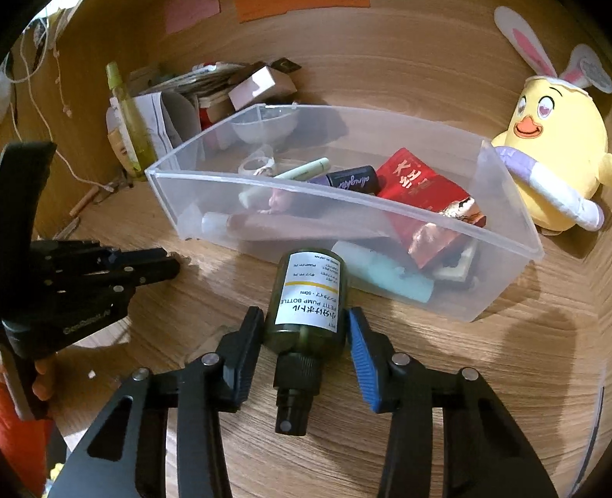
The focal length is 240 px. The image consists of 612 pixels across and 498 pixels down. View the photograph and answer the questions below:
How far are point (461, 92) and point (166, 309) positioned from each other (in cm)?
41.0

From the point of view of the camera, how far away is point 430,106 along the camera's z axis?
0.256 m

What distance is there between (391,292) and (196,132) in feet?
1.075

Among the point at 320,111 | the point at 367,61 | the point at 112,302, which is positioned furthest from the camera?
the point at 367,61

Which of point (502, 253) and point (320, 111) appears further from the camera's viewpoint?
point (320, 111)

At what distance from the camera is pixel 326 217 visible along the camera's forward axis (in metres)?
0.117

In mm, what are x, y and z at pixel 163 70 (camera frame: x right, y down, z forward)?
(-302, -384, 336)

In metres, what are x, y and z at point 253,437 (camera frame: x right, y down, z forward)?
(-0.027, 0.099, 0.095)

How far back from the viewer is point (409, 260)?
11.4 centimetres

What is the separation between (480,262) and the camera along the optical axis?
9.1 cm

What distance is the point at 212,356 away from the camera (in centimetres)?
7.4

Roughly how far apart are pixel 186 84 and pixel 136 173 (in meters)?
0.189

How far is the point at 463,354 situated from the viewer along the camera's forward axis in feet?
0.373

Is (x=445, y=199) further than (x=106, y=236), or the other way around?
(x=106, y=236)

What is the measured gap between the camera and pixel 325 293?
0.361 ft

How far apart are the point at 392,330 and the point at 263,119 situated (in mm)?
257

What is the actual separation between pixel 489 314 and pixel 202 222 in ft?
0.741

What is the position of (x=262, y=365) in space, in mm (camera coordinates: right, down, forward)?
(-25, 67, 125)

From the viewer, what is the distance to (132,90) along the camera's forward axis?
0.878 ft

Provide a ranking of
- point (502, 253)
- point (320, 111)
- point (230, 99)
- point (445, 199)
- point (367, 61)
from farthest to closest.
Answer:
point (230, 99) → point (367, 61) → point (320, 111) → point (445, 199) → point (502, 253)

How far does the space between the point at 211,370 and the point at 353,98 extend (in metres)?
0.359

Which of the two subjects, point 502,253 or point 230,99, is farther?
point 230,99

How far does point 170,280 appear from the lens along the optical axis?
17.5 centimetres
